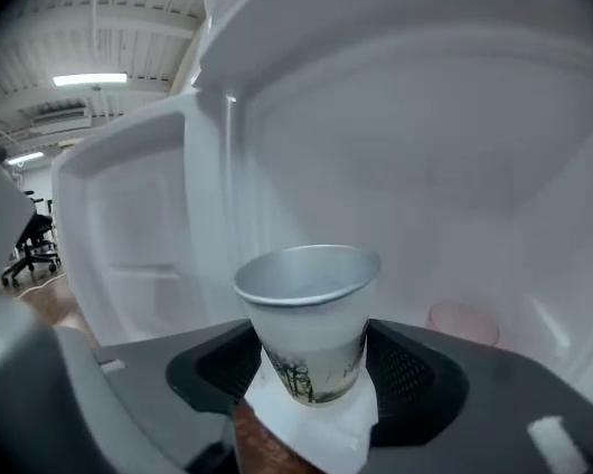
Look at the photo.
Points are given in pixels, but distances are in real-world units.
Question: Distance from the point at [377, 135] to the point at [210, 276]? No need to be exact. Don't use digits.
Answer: Nineteen centimetres

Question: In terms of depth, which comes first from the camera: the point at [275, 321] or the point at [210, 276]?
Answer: The point at [275, 321]

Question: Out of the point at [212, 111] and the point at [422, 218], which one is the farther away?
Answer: The point at [422, 218]

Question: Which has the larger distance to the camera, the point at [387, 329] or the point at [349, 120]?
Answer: The point at [349, 120]

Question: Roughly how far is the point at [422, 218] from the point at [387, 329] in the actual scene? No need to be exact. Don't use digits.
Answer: Twelve centimetres

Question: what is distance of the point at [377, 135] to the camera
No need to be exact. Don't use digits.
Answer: Thirteen centimetres

